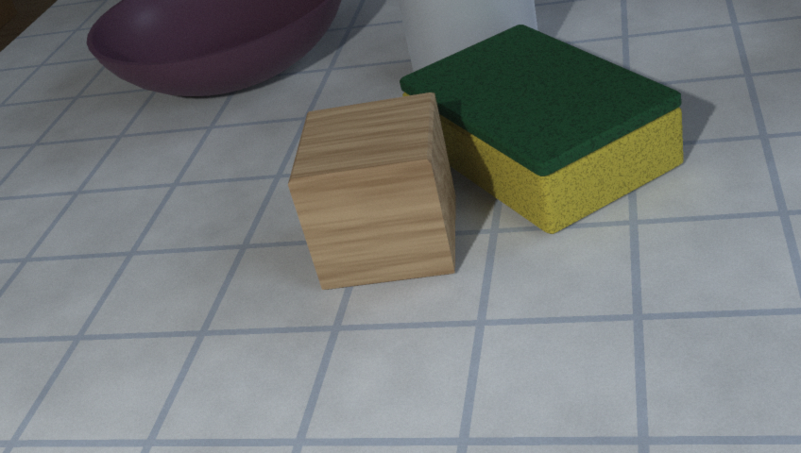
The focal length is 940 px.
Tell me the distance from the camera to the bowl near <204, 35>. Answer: 59.1 centimeters.
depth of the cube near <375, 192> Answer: 33.8 centimeters.
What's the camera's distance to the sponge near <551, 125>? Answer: 36.7 centimeters.
